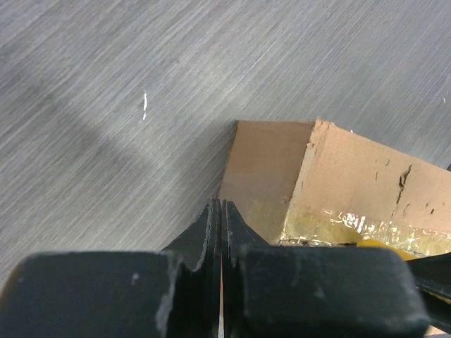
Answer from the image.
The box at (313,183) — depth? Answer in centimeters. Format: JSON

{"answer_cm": 17.8}

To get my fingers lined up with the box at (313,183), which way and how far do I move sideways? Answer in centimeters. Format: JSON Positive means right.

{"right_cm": 6.0}

